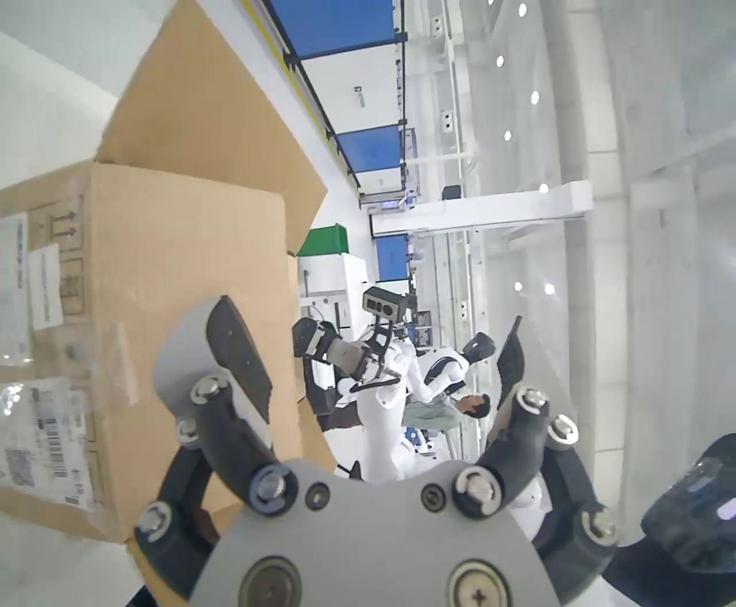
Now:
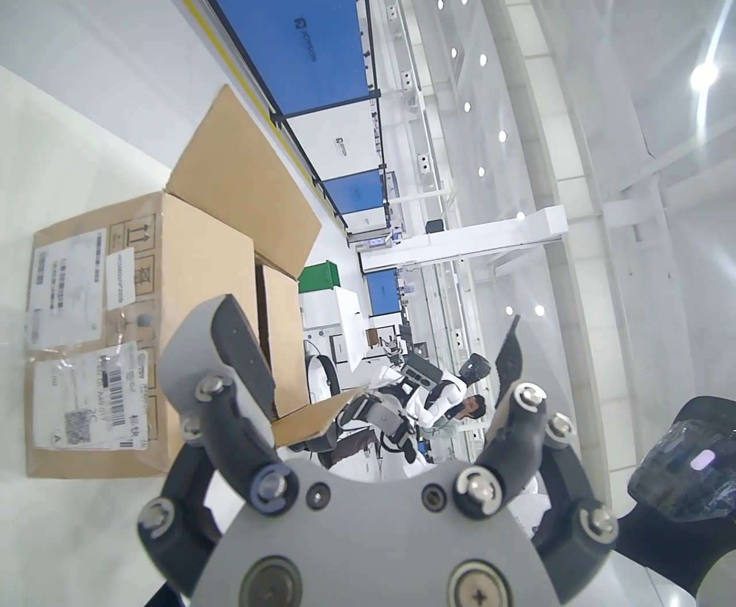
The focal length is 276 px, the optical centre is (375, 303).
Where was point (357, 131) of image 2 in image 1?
[378, 80]
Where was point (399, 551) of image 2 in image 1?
on the gripper
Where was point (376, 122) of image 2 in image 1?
[399, 71]
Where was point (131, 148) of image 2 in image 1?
[93, 91]
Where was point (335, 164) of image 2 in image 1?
[351, 116]
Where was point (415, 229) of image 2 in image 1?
[431, 194]
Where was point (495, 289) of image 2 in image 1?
[507, 263]
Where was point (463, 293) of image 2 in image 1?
[473, 265]
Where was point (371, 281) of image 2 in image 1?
[381, 246]
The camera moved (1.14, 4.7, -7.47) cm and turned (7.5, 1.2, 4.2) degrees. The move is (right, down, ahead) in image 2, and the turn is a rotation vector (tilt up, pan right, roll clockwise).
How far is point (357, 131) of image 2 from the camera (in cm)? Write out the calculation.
In image 1: (378, 80)
Lens distortion: too large to triangulate
Estimated depth ≈ 316.8 cm
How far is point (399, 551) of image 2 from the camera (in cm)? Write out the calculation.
In image 1: it moves with the camera, so can't triangulate
Estimated depth ≈ 4.8 cm
